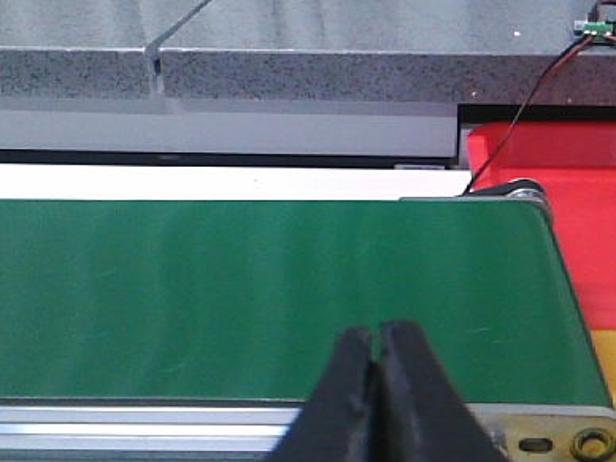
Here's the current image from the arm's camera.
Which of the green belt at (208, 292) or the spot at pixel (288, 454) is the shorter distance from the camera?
spot at pixel (288, 454)

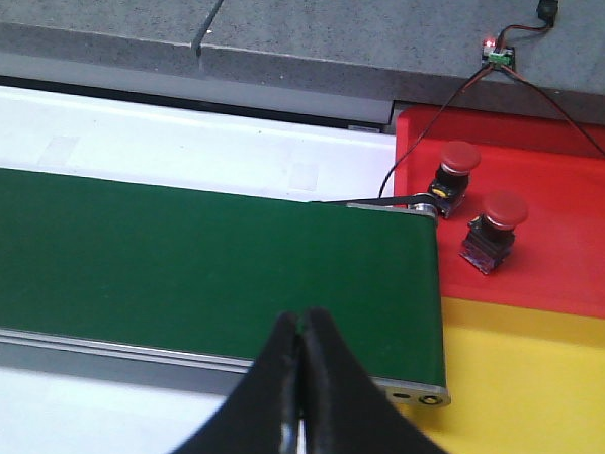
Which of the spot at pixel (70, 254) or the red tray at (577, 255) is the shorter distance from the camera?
spot at pixel (70, 254)

